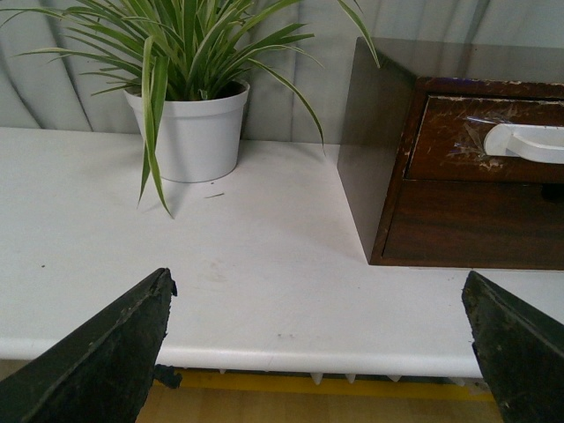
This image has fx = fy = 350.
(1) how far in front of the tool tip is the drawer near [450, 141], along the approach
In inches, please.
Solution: 8.8 inches
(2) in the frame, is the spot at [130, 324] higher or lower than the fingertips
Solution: Lower
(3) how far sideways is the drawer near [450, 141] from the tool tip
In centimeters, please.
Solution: Right by 14.1 centimeters
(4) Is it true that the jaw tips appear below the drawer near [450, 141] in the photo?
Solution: Yes
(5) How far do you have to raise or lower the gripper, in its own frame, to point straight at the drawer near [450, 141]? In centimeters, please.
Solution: Down by 3.1 centimeters
